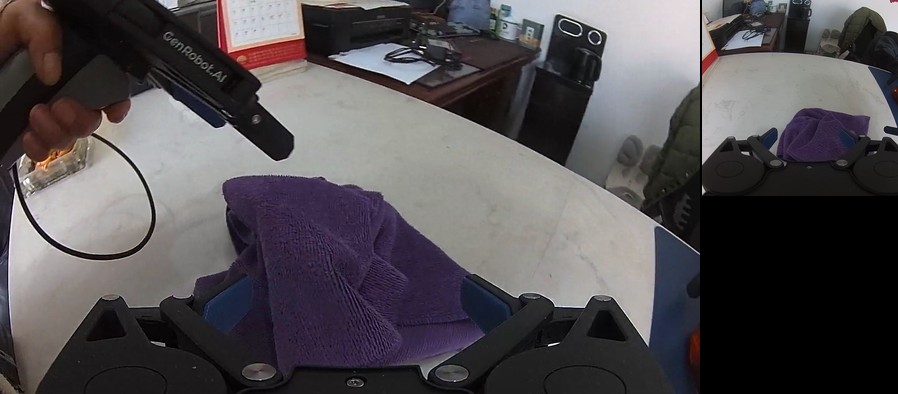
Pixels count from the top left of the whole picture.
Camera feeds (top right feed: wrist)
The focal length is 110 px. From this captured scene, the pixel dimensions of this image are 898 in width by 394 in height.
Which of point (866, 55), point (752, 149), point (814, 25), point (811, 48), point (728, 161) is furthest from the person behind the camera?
point (811, 48)

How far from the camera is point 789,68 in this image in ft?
1.224

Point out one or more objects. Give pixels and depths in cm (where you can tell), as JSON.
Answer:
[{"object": "white table", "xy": [776, 90], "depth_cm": 31.0}, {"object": "purple towel", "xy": [821, 132]}, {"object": "blue mat", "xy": [897, 108], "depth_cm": 32.0}]

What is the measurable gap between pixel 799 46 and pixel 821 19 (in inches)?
22.38

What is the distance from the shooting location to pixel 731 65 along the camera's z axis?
36.5 cm

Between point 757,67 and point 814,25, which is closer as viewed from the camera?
point 757,67

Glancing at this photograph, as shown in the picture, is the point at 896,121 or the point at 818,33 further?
the point at 818,33

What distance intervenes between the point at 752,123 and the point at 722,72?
25.9 centimetres

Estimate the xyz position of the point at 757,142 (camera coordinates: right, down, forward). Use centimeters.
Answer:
(-3.6, 3.6, 8.3)

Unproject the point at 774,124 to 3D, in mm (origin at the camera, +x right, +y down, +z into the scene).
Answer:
(-60, 61, 248)

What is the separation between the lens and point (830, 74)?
0.379 metres

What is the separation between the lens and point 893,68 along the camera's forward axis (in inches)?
18.65

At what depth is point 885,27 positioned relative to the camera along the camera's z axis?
2.634ft

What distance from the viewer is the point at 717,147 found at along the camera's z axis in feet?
0.627

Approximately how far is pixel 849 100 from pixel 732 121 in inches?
13.12

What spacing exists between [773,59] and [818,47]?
1.540m

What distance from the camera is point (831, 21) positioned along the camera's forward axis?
1385mm

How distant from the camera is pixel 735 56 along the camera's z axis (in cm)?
40.3
